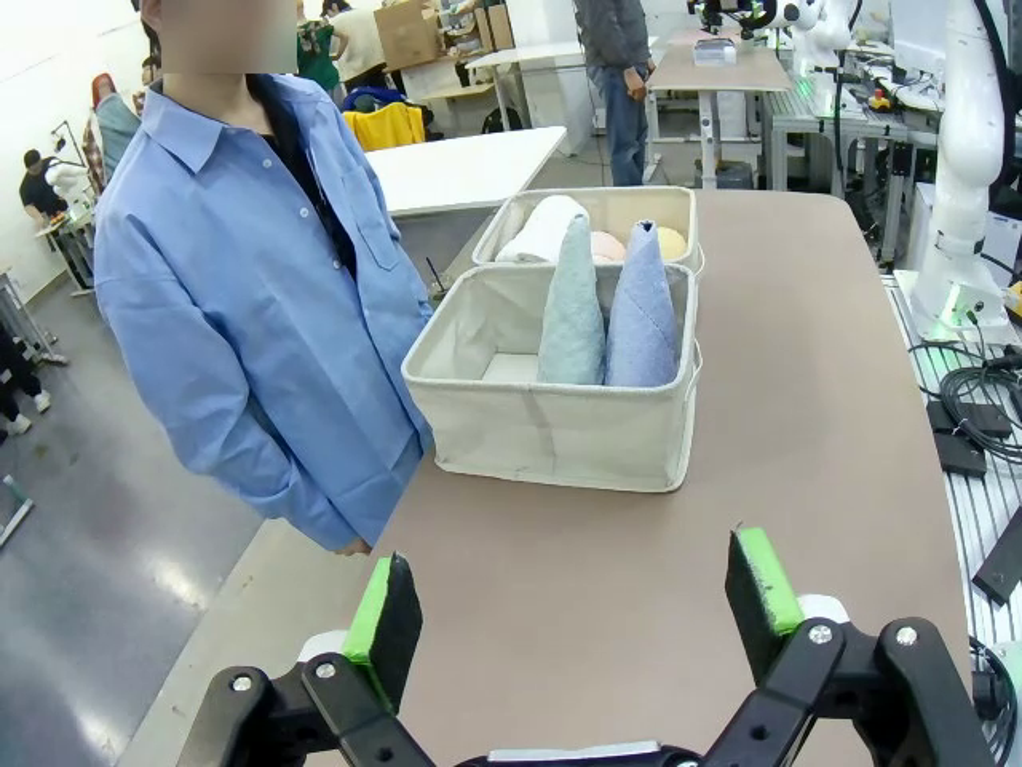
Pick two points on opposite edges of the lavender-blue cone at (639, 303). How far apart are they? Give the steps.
Physical size ≈ 6.2 cm
Edge pixels: (614, 302), (673, 306)
Size in pixels = √((673 - 614)² + (306 - 302)²) = 59 px
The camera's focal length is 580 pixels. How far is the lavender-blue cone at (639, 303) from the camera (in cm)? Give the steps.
Distance from the camera = focal length × physical size / size in pixels = 580 × 6.2 / 59 = 60.9 cm
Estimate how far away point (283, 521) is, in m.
1.827
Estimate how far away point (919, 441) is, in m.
0.538
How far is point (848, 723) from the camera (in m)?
0.352
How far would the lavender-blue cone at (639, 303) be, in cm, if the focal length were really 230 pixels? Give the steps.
Distance from the camera = focal length × physical size / size in pixels = 230 × 6.2 / 59 = 24.2 cm
